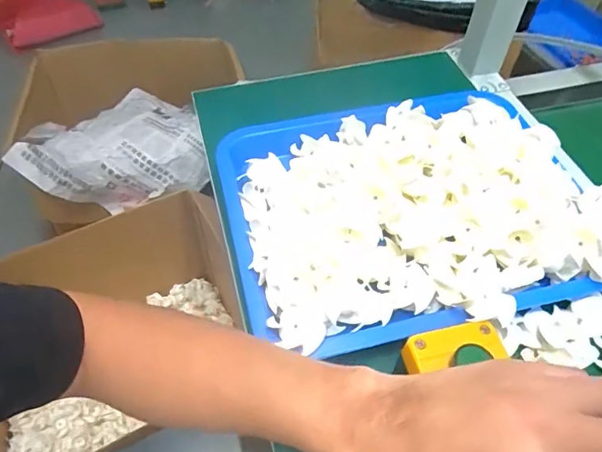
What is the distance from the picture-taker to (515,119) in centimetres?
50.4

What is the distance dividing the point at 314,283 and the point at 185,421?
0.445 feet

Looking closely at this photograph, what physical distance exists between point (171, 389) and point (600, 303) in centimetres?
35.5

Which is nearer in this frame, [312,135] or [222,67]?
[312,135]

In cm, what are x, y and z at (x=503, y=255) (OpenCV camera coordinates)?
(16.8, 2.4, 40.1)

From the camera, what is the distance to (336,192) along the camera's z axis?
42.5 centimetres

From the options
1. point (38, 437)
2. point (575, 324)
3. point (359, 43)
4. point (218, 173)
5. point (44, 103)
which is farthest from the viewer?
point (44, 103)

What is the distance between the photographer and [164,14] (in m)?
2.213

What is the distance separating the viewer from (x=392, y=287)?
396 mm

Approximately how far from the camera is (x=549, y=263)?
15.61 inches

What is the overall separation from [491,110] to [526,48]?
2.961 ft

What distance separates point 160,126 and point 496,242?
0.811 meters

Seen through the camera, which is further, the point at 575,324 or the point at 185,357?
the point at 575,324

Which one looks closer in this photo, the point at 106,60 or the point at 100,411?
the point at 100,411

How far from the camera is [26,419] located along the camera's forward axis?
0.966 meters

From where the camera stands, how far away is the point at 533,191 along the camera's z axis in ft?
1.346

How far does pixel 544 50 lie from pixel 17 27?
6.705 ft

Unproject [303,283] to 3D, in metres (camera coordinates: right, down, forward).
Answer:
(0.001, 0.044, 0.371)

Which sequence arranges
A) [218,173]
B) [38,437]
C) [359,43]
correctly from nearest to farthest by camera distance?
[218,173], [38,437], [359,43]

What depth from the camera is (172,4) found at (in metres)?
2.222

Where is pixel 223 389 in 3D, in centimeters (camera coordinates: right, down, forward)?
(-4.8, 10.0, 29.3)

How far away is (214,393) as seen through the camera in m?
0.297
